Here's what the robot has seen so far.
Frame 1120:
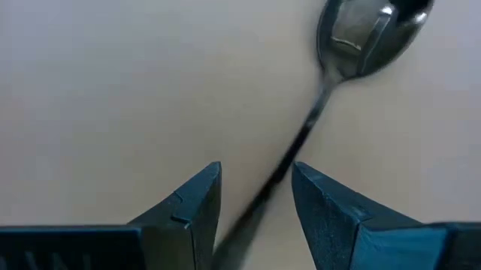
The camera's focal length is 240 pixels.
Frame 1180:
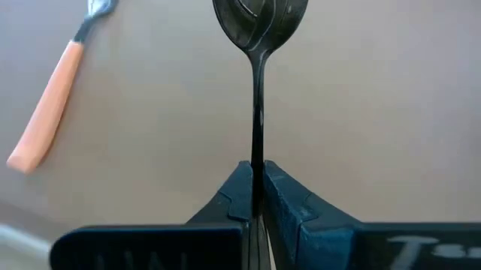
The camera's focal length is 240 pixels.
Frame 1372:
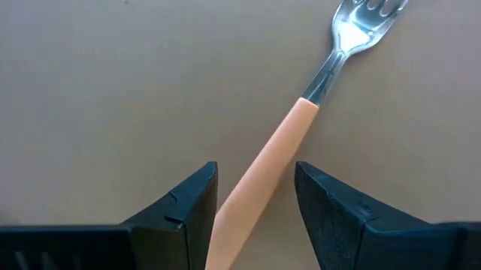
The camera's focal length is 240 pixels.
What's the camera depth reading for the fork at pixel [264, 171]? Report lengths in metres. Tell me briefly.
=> It's roughly 0.119 m from the lens.
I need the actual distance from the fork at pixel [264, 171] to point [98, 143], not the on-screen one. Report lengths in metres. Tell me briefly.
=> ~0.100 m
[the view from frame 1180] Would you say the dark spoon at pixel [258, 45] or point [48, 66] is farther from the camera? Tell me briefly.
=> Point [48, 66].
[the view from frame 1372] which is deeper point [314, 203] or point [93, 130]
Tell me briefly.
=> Point [93, 130], it's more distant.
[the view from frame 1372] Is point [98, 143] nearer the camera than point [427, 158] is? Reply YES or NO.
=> NO
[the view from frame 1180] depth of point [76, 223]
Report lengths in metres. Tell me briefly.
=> It's roughly 0.205 m from the lens.
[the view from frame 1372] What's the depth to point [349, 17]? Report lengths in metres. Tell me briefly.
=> I'd say 0.116 m.
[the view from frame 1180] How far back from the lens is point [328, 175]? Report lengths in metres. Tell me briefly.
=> Its depth is about 0.212 m.
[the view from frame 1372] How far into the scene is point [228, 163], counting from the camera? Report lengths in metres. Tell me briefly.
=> Point [228, 163] sits about 0.132 m away.
